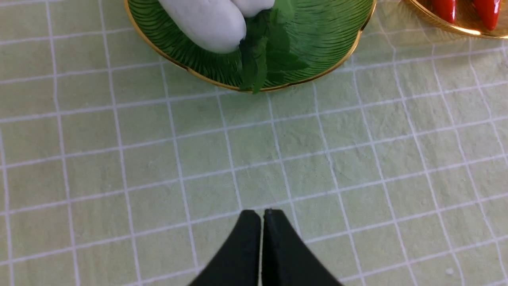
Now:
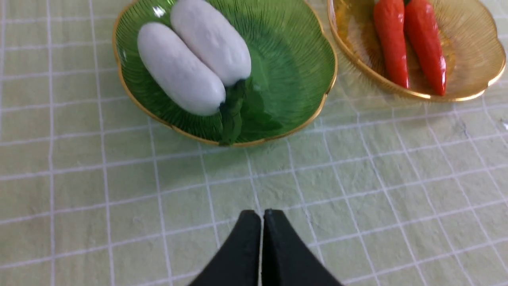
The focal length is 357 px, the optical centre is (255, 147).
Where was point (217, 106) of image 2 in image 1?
[237, 44]
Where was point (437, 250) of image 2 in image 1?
[461, 198]
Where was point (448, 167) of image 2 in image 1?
[486, 111]
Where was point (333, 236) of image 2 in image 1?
[356, 184]
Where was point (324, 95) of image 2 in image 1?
[359, 31]
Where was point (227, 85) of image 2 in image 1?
[247, 18]
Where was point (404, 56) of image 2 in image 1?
out of view
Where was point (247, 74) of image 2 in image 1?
[271, 4]
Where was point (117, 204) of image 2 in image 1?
[131, 148]
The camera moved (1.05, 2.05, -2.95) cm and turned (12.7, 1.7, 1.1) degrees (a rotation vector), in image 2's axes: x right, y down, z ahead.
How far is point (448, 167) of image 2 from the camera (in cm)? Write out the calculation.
Same point in image 1: (486, 111)
Lens distortion: small
With the camera's turn undone = (486, 111) rotated by (-12.7, -1.7, -1.1) degrees = (471, 186)
Disparity in x = 471 - 448 = 23 px
Pixels from centre = 471 - 255 = 216 px
Depth = (focal length * move right - pixels from centre * move ahead) / disparity = (357 * 1.05 - 216 * (-2.95)) / 23 = (374.85 - (-637.2)) / 23 = 1012.05 / 23 = 44.0 cm
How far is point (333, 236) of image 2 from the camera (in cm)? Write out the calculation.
Same point in image 1: (356, 184)
Lens distortion: small
With the camera's turn undone = (356, 184) rotated by (-12.7, -1.7, -1.1) degrees = (351, 265)
Disparity in y = 265 - 236 = 29 px
Pixels from centre = 265 - 147 = 118 px
Depth = (focal length * move down - pixels from centre * move ahead) / disparity = (357 * 2.05 - 118 * (-2.95)) / 29 = (731.85 - (-348.1)) / 29 = 1079.95 / 29 = 37.2 cm
